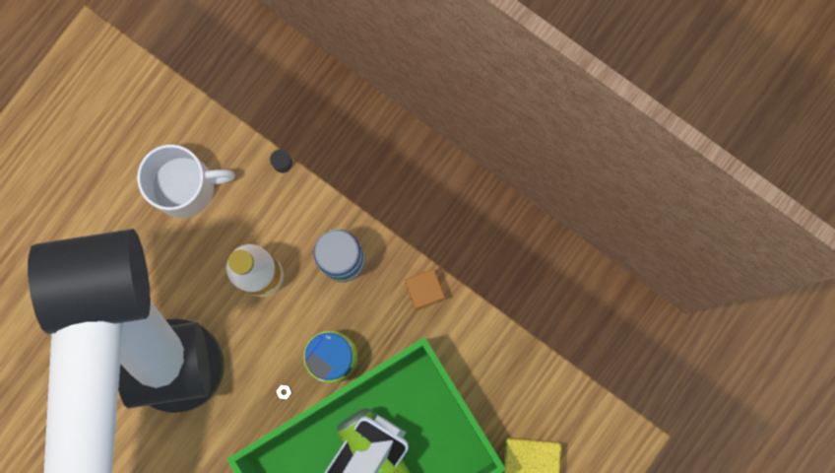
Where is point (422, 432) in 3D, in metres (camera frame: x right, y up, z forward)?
(0.007, -0.268, 1.927)

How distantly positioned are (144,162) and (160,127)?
11.8 centimetres

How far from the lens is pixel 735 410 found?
2.681 metres

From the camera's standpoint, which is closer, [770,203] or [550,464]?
[770,203]

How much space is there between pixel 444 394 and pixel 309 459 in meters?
0.205

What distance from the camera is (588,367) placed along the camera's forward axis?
2691 mm

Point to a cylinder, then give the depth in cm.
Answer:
(281, 161), 192.9 cm

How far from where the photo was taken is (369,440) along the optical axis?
1824mm

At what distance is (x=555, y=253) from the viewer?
8.900ft

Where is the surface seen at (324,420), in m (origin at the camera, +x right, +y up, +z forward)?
(-0.128, -0.253, 1.929)

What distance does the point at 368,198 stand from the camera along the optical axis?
8.941 ft

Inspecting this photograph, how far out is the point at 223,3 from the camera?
9.071 ft

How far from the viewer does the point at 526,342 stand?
1941mm

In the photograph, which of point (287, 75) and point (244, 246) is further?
point (287, 75)

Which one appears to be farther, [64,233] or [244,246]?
[64,233]

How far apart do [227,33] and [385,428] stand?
1.189 m

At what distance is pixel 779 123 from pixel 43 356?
1.508 metres

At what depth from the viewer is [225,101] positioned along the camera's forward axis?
2745mm
